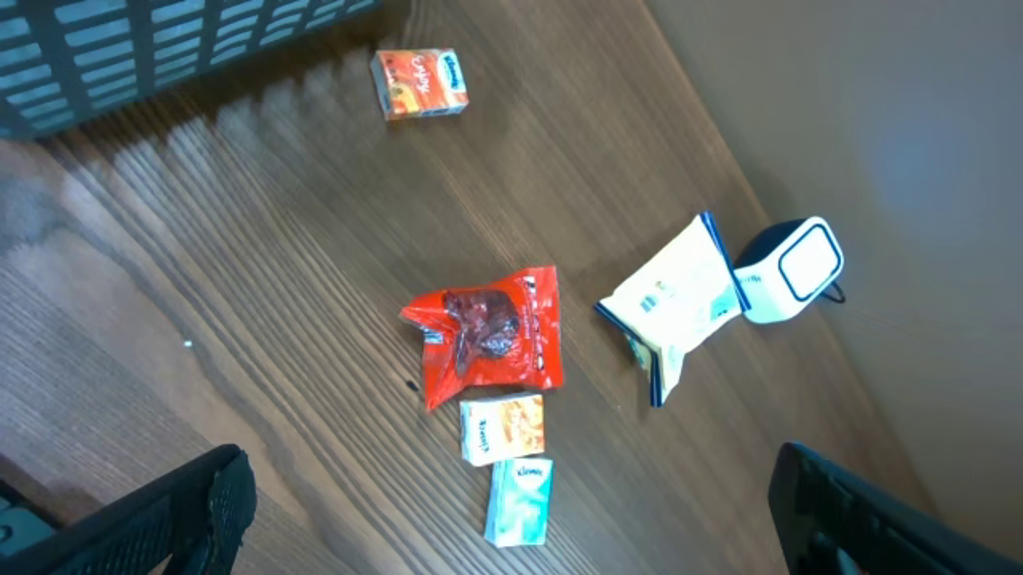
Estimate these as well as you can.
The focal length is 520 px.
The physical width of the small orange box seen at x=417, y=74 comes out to 7.5 cm.
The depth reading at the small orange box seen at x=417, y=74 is 43.6 cm.
